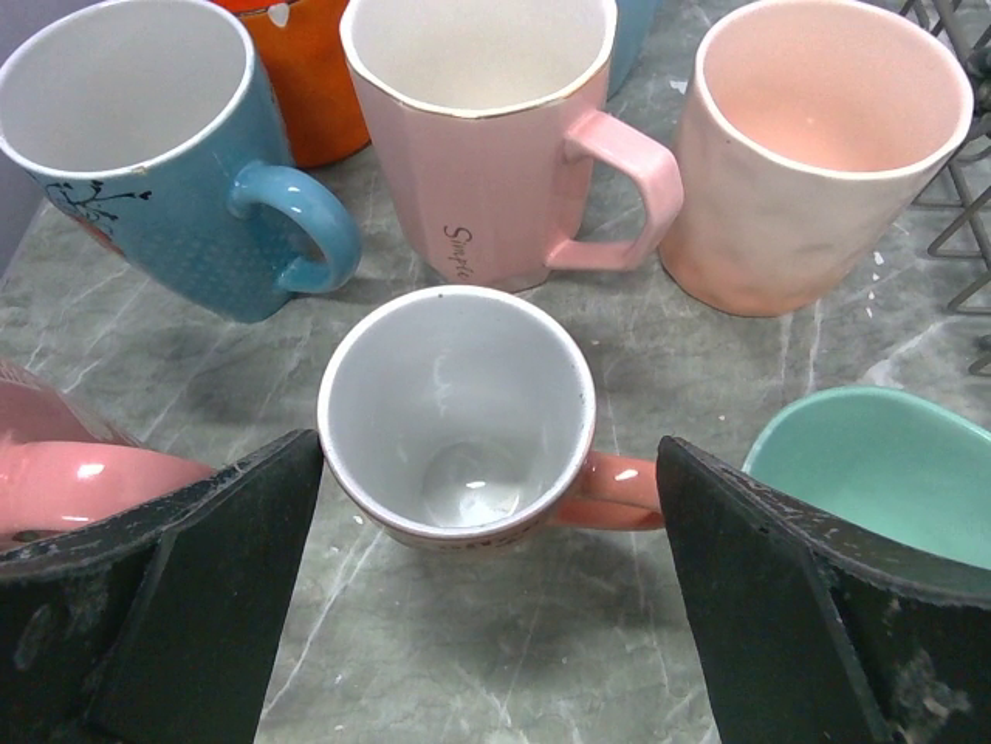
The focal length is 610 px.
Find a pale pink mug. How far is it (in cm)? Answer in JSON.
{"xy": [483, 92], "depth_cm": 23.9}
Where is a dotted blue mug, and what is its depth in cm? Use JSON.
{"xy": [140, 112], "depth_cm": 22.6}
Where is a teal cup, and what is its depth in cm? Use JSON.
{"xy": [878, 458], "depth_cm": 19.3}
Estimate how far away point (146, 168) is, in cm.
17.0
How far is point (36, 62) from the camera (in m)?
0.20
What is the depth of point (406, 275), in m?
0.28
